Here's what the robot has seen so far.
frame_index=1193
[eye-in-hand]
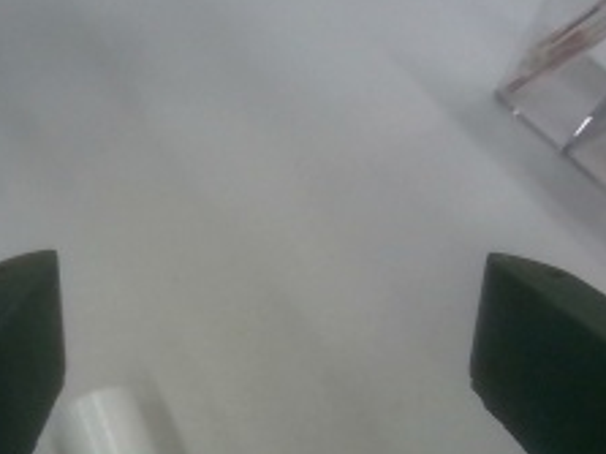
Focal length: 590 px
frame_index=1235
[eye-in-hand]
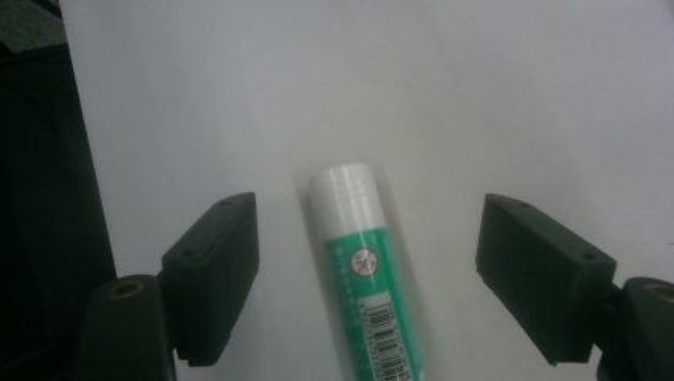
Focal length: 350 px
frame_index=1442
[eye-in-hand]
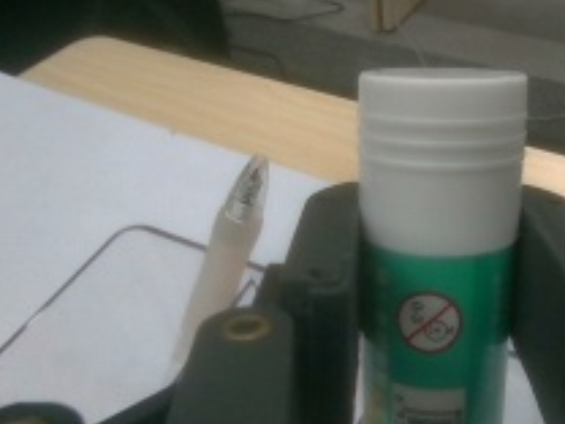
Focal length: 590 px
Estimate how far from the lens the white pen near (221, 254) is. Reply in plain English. It's 6.1 inches away.
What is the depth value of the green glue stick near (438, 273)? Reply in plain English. 2.8 inches from the camera.
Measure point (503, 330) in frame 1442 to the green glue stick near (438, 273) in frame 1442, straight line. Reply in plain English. About 0.6 inches, straight-line.
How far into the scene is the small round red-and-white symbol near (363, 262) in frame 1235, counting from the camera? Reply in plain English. The depth is 4.7 inches.
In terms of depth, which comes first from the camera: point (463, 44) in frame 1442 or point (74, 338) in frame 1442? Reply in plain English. Point (74, 338) in frame 1442 is in front.
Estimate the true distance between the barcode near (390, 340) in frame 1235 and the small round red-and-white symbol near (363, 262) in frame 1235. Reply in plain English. Approximately 1.1 inches.
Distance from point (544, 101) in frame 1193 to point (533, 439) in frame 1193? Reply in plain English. That's roughly 8.3 inches.
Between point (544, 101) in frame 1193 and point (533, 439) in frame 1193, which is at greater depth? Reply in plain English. Looks like point (544, 101) in frame 1193.
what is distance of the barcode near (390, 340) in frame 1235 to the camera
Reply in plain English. 4.6 inches, roughly.
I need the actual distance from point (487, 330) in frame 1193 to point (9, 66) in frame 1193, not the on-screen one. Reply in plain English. Estimated: 10.2 inches.
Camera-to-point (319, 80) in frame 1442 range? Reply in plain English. 63.2 inches from the camera.
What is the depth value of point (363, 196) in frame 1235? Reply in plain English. It's roughly 4.9 inches from the lens.
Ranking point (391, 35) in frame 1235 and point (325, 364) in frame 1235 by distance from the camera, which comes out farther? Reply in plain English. Probably point (391, 35) in frame 1235.
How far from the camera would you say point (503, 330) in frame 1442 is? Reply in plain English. Roughly 3.1 inches.
